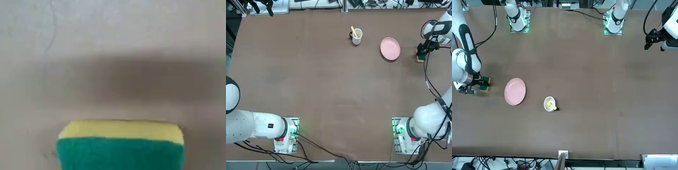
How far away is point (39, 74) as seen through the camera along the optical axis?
0.153 m

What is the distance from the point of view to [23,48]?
0.152m

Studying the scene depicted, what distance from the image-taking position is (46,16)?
148 mm

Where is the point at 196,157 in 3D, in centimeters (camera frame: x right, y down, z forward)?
(5.2, 4.4, 15.0)

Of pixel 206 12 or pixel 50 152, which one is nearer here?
pixel 206 12

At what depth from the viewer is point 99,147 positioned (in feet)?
0.422

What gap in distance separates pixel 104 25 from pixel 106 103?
44 millimetres

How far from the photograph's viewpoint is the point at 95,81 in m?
0.150

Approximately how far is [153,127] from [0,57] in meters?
0.096

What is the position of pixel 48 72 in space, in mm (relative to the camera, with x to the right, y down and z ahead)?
(-37, -7, 153)

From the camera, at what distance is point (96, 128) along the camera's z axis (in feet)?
0.460

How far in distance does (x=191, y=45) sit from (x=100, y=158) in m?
0.079

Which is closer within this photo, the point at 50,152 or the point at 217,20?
the point at 217,20

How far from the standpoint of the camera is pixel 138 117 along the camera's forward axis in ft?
0.493

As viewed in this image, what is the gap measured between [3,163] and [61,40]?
0.283 ft

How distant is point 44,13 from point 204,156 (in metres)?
0.125

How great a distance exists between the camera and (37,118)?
157mm

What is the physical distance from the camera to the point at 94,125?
144 millimetres

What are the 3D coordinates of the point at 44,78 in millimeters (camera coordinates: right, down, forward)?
(-39, -4, 153)

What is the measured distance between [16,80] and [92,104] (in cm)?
4.6
